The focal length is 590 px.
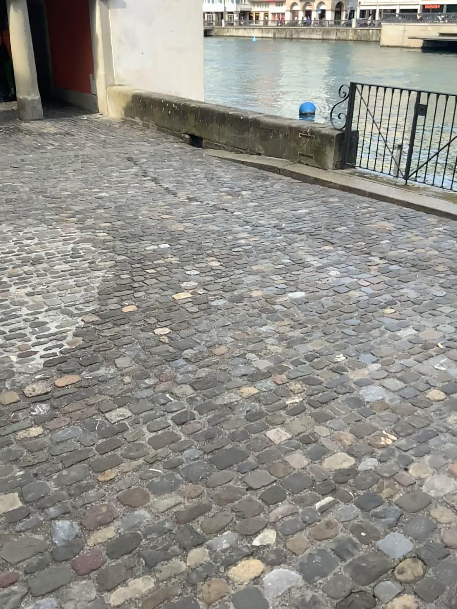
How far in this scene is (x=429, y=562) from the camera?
6.10 feet

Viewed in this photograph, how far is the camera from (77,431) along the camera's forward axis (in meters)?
2.47

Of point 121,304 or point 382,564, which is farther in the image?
point 121,304

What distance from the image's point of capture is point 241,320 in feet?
11.4

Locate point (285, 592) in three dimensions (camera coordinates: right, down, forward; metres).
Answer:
(0.17, 0.85, 1.75)

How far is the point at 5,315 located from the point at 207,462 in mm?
1787

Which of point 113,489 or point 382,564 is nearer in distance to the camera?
point 382,564

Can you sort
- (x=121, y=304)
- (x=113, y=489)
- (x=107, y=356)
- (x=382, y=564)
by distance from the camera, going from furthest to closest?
(x=121, y=304), (x=107, y=356), (x=113, y=489), (x=382, y=564)

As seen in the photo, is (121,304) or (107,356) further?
(121,304)

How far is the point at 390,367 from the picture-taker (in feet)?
9.81

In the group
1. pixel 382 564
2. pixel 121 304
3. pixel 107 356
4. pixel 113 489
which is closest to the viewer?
pixel 382 564

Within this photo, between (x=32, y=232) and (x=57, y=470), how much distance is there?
307 centimetres

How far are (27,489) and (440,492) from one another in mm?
1504

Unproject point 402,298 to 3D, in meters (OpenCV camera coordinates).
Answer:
(1.13, -0.04, 3.83)

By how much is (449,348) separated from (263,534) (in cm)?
171

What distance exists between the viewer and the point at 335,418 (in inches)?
102

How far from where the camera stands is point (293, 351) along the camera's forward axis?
124 inches

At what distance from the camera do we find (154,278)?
405cm

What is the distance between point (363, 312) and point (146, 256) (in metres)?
1.71

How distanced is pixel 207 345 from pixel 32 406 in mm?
963

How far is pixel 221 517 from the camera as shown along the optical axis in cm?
204

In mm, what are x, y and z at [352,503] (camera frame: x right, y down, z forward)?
(440, 710, 2102)

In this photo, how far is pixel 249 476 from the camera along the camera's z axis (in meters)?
2.24
